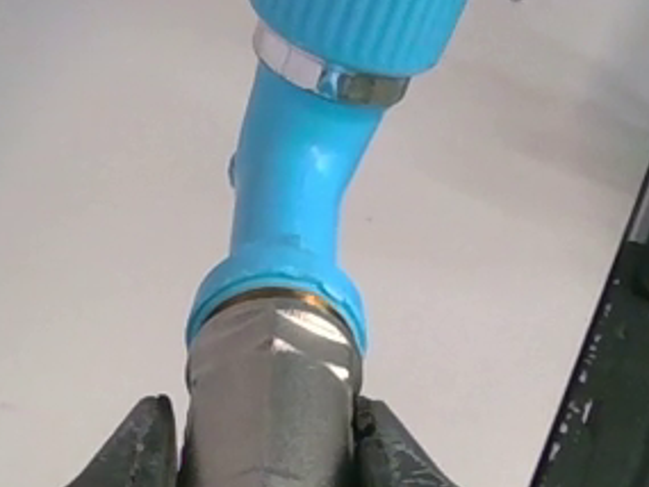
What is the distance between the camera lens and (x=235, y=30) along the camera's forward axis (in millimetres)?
632

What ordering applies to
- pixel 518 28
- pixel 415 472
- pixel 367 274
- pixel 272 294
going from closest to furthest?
pixel 415 472 < pixel 272 294 < pixel 367 274 < pixel 518 28

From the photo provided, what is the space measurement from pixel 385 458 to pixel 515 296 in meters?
0.459

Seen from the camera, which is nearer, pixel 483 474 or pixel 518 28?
pixel 483 474

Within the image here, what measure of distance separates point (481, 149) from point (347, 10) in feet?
1.518

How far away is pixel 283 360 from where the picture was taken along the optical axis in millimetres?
132

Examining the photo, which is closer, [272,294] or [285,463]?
[285,463]

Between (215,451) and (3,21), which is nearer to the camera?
(215,451)

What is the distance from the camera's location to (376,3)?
6.27 inches

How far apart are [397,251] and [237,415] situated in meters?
0.446

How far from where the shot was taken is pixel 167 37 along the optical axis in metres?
0.622

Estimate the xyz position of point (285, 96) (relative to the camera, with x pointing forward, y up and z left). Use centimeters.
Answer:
(16.8, 2.5, 0.7)

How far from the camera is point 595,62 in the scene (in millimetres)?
663

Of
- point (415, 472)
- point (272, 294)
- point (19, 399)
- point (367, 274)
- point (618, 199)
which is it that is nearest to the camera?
point (415, 472)

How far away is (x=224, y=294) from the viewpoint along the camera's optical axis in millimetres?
145

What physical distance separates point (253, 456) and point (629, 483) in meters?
0.441

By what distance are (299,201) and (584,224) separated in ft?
1.500

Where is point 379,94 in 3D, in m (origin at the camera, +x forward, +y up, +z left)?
(0.168, 0.025, -0.009)

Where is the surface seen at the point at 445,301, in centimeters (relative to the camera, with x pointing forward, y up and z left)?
(55.4, -3.3, -6.7)

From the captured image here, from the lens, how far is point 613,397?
53.7 centimetres

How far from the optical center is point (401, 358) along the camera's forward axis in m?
0.533

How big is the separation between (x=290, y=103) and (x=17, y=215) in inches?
16.21

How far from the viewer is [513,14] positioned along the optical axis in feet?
2.213
